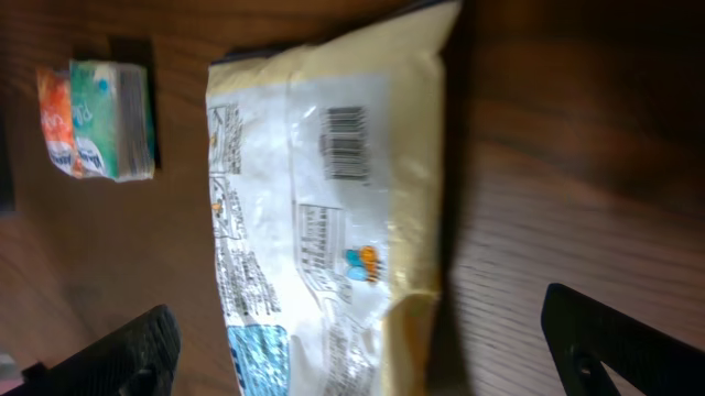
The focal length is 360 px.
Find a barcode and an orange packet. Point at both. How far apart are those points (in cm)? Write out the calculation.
Barcode: at (344, 136), depth ≈ 12.5 cm
Orange packet: at (52, 80), depth ≈ 24.8 cm
Offset across the image ≈ 21.5 cm
Depth offset = 24.8 - 12.5 = 12.3 cm
Total distance = √(offset across the image² + depth offset²) = √(21.5² + 12.3²) = 24.8 cm
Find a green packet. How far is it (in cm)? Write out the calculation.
Position in the image: (111, 111)
Edges: (109, 62), (116, 180)
Span in pixels = √((116 - 109)² + (180 - 62)²) = 118 px
Physical span ≈ 7.3 cm
Depth = focal length · physical span / span in pixels = 360 · 7.3 / 118 = 22.3 cm
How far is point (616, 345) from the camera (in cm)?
6.9
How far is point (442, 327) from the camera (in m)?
0.16
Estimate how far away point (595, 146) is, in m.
0.12
